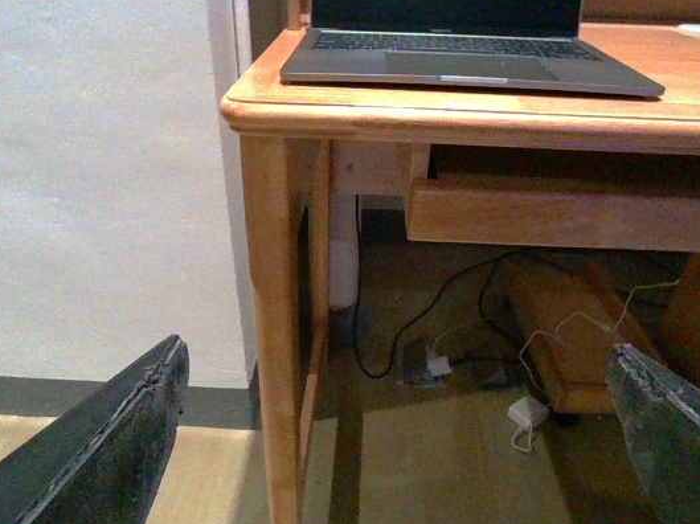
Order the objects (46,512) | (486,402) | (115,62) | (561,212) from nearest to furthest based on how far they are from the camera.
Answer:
1. (46,512)
2. (561,212)
3. (115,62)
4. (486,402)

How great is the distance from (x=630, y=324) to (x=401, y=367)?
0.520 meters

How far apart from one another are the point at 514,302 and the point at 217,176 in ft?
2.825

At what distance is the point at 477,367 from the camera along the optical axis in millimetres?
1189

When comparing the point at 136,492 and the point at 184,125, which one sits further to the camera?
the point at 184,125

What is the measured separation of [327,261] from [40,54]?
0.583 metres

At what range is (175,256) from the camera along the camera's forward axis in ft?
2.590

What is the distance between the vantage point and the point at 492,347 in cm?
124.3

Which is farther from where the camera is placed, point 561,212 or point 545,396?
point 545,396

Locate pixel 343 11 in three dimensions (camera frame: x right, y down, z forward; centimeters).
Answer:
(-0.7, -27.4, 56.8)

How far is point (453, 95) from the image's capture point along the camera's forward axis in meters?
0.389

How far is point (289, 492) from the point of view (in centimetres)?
66.4

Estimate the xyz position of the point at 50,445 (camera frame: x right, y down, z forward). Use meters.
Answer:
(-0.040, 0.024, 0.070)

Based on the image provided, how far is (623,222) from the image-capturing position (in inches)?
15.64

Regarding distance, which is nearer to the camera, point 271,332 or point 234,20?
point 271,332

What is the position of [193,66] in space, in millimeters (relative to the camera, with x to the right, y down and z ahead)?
(-192, -240, 643)

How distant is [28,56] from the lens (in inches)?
24.93

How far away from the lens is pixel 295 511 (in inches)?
27.23

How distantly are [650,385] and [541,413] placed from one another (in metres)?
1.070

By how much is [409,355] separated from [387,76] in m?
0.882

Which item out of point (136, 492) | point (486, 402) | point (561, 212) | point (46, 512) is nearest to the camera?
point (46, 512)

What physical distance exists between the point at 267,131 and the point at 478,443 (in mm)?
835

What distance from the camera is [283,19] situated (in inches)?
25.12
